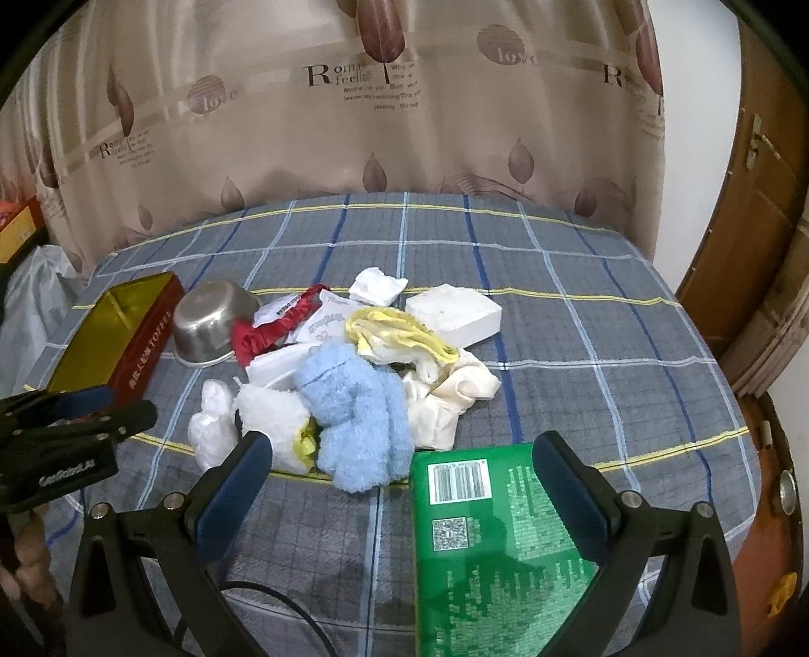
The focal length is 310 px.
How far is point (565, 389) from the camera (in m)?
0.256
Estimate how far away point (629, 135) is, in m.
0.356
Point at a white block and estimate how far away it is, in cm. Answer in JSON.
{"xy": [461, 316], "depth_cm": 27.6}
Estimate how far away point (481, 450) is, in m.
0.161
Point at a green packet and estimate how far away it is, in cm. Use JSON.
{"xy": [501, 571], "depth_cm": 11.1}
